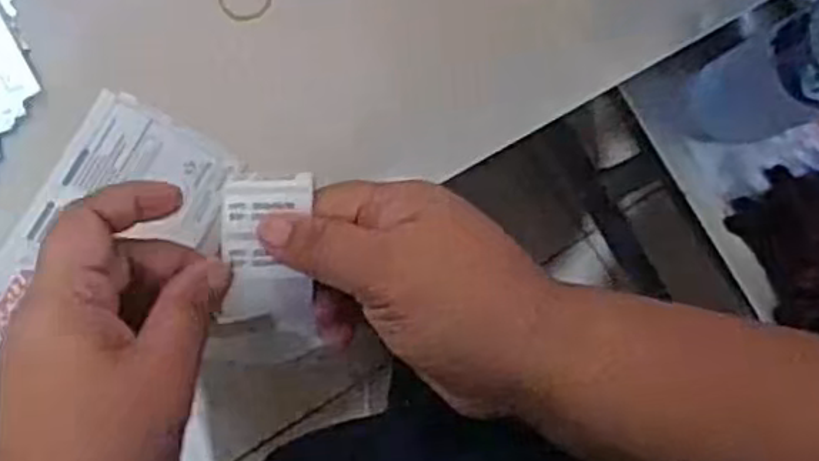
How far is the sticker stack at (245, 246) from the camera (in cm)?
35.2
